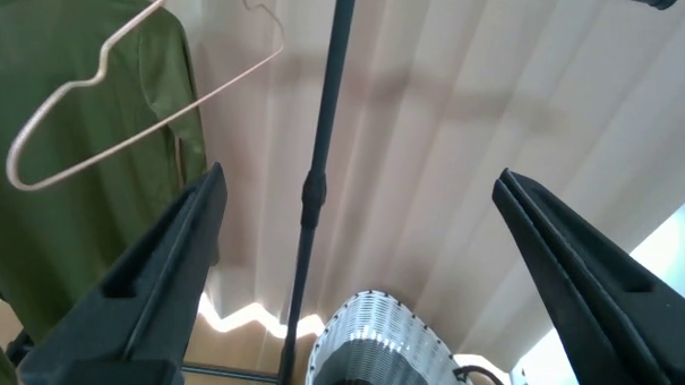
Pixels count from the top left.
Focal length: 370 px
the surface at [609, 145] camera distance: 66.7 centimetres
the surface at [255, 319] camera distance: 107.1 centimetres
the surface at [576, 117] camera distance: 65.1 centimetres
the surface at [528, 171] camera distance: 73.8 centimetres
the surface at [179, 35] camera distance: 57.2 centimetres
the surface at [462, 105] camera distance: 65.8 centimetres
